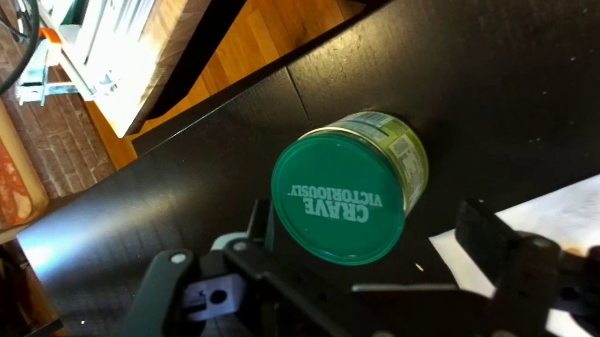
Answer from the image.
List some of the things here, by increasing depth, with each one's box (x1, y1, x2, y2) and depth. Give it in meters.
1. can with green lid: [271, 111, 428, 265]; 0.207 m
2. white paper sheet: [430, 175, 600, 337]; 0.213 m

